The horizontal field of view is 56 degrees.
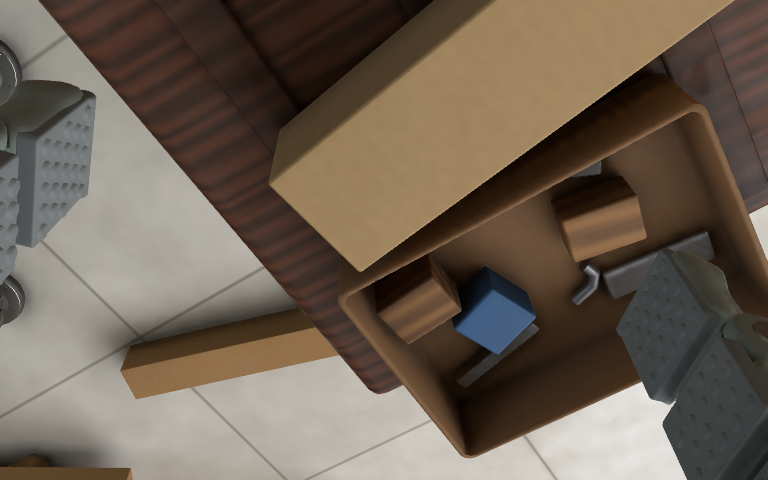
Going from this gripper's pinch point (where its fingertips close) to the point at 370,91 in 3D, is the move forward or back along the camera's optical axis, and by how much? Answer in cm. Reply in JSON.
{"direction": "forward", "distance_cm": 19.1}

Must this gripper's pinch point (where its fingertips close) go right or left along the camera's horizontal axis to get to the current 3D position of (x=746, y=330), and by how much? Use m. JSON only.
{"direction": "right", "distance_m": 0.065}

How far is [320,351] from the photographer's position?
3.480ft

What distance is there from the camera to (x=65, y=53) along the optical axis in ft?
2.90

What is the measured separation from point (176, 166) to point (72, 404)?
18.74 inches

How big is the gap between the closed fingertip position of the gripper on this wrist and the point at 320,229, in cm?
21.9

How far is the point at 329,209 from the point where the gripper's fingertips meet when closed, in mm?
213

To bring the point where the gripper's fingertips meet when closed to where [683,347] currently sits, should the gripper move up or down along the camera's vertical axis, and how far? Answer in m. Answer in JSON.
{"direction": "down", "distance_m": 0.024}

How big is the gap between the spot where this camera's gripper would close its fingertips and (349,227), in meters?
0.22

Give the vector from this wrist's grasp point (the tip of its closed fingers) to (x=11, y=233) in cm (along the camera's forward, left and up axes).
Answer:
(-3.5, 5.8, -0.3)

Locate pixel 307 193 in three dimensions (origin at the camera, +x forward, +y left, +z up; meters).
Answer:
(0.356, 0.038, 0.023)

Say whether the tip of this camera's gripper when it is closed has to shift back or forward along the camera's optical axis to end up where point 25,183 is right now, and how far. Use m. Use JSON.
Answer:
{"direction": "back", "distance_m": 0.029}

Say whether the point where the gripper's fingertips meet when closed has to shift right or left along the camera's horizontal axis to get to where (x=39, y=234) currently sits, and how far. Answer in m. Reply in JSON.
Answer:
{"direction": "left", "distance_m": 0.059}

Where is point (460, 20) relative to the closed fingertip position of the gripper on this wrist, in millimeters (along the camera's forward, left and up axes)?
(173, -36, 94)

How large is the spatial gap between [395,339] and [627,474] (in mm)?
1021

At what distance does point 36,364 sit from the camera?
112.6 centimetres

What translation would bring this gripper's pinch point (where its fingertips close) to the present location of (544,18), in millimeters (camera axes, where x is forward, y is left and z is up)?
(168, -72, 93)

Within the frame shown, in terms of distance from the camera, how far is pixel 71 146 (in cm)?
13.0

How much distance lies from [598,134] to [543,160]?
32 millimetres

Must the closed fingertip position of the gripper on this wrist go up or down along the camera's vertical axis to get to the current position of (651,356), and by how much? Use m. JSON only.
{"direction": "down", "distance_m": 0.028}
